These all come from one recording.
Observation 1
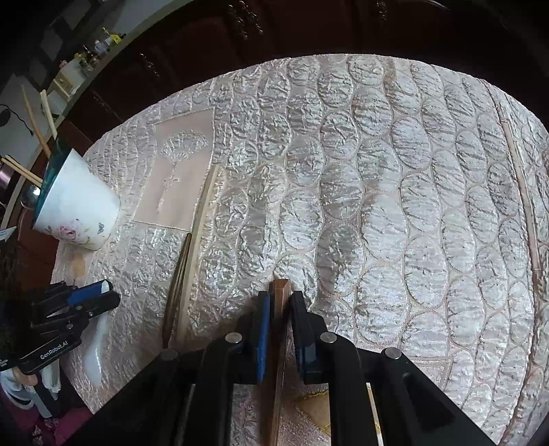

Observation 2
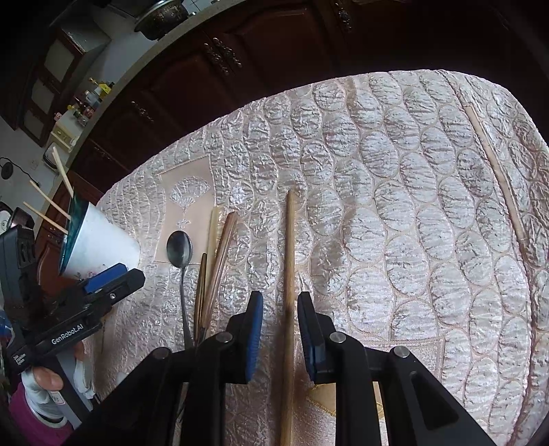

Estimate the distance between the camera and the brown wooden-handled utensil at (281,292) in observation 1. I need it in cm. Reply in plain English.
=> Approximately 12.1 centimeters.
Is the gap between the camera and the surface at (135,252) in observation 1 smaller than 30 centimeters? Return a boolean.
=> True
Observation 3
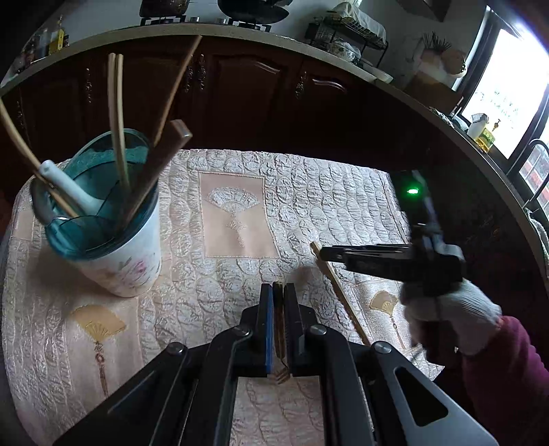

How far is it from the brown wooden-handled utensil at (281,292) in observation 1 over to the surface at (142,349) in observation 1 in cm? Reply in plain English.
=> Roughly 13.7 centimeters in a straight line.
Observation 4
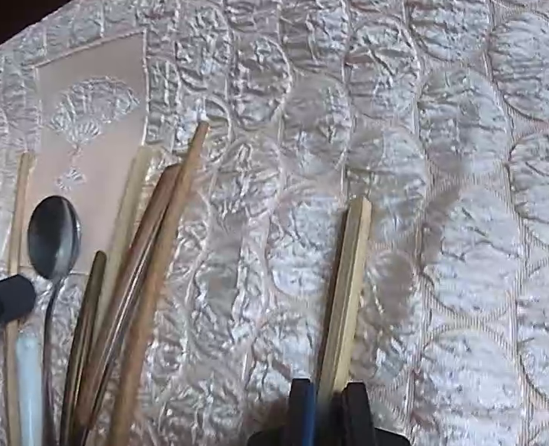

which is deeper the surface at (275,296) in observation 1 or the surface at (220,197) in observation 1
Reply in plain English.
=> It's the surface at (220,197) in observation 1.
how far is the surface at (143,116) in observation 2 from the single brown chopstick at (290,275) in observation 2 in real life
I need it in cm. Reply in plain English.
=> Around 95.6 centimeters, point to point.
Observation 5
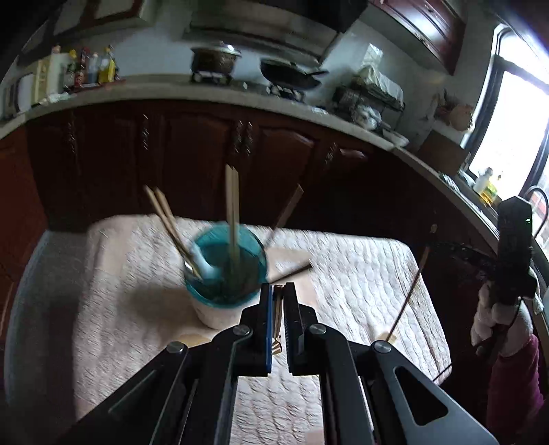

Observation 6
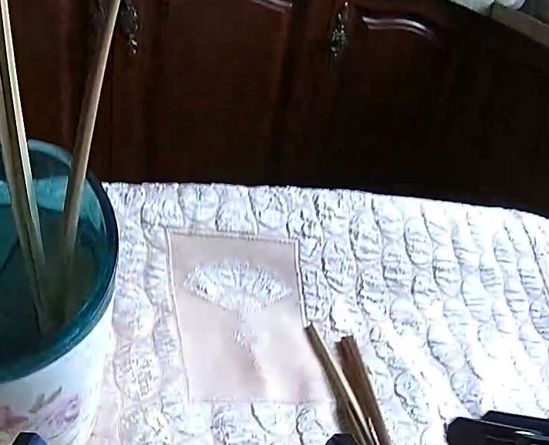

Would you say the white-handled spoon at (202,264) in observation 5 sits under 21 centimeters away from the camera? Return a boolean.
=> False
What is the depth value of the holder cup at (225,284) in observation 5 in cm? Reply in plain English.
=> Roughly 31.1 centimeters from the viewpoint.
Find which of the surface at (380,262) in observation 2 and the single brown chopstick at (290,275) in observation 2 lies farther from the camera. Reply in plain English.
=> The single brown chopstick at (290,275) in observation 2 is the more distant one.
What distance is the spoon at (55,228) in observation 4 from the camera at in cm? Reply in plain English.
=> About 20.5 centimeters from the camera.
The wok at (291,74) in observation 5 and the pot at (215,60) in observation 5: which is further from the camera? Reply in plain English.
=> Farther: the wok
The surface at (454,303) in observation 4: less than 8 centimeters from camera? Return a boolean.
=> False
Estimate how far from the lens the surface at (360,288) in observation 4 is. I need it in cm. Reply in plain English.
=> About 13.9 centimeters.
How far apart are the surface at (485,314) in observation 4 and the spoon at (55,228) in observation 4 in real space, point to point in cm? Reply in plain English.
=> My estimate is 19.0 centimeters.
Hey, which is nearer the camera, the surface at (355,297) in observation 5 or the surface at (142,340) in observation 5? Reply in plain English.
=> The surface at (142,340) in observation 5, I think.
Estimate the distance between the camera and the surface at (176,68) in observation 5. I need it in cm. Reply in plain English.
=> Looks like 86.8 centimeters.
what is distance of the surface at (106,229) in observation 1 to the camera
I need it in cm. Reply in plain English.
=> 21.0 centimeters, roughly.
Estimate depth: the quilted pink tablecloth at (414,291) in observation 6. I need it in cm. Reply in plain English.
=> I'd estimate 39.3 centimeters.
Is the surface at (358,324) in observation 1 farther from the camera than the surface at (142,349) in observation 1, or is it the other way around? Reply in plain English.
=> The surface at (142,349) in observation 1, I'd say.
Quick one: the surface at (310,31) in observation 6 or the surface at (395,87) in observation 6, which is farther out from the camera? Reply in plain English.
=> I'd go with the surface at (395,87) in observation 6.
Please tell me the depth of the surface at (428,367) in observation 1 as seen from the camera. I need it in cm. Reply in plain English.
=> Close to 8.0 centimeters.
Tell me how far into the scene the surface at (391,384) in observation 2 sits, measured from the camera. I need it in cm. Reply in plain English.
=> 5.4 centimeters.
